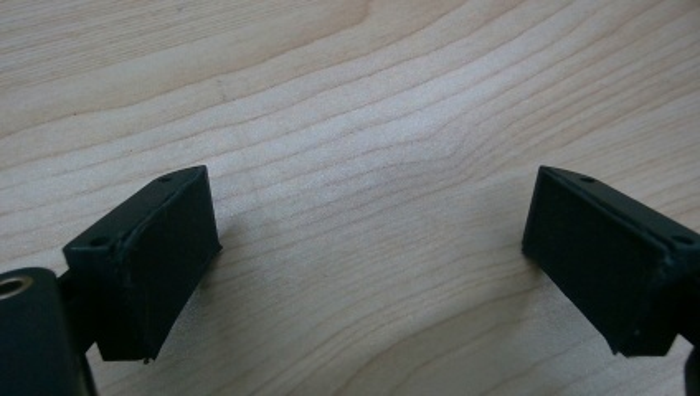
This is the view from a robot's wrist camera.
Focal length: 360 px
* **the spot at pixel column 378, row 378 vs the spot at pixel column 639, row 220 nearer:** spot at pixel column 639, row 220
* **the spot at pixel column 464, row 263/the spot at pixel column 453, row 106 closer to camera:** spot at pixel column 464, row 263
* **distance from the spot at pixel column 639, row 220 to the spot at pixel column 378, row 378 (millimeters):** 66
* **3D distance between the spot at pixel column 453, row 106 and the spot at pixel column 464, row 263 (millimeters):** 54
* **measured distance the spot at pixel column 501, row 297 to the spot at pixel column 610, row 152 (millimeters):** 64
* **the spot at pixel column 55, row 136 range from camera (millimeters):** 112
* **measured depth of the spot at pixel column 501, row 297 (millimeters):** 98
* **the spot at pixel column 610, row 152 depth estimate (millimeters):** 117
